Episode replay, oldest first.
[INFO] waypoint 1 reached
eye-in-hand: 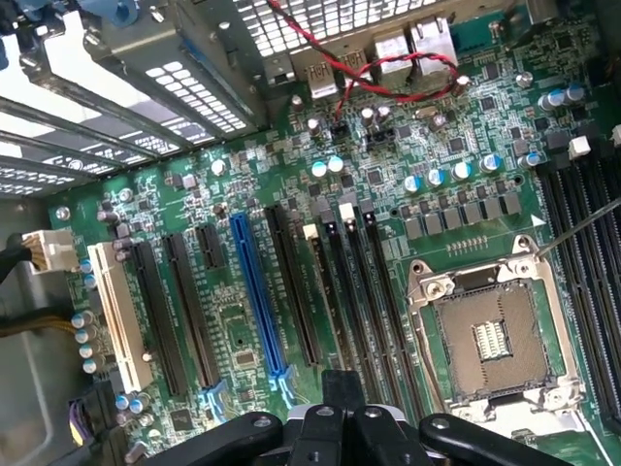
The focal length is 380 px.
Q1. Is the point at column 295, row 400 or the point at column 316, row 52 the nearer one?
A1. The point at column 316, row 52

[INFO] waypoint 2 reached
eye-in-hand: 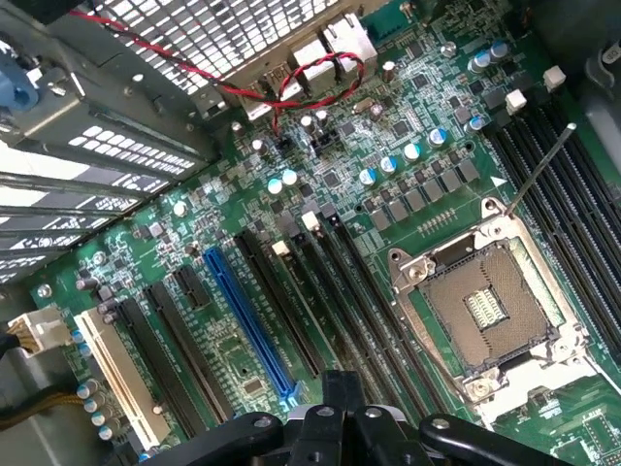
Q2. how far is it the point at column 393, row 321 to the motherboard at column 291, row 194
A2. About 8.9 cm

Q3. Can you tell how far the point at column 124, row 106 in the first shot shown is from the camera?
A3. About 14.7 cm

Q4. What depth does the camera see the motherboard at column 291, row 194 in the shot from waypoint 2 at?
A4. About 21.5 cm

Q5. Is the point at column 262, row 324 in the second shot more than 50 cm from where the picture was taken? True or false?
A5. False

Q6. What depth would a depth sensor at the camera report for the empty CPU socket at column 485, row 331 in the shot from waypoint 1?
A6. About 20.6 cm

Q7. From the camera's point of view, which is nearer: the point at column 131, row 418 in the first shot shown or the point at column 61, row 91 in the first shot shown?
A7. The point at column 61, row 91 in the first shot shown

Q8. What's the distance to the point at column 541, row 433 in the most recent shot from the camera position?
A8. About 20.5 cm

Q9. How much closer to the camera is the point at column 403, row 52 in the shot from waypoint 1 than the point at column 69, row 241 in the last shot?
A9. 3.9 cm

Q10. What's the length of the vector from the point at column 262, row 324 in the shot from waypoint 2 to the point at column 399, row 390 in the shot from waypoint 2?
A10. About 8.5 cm

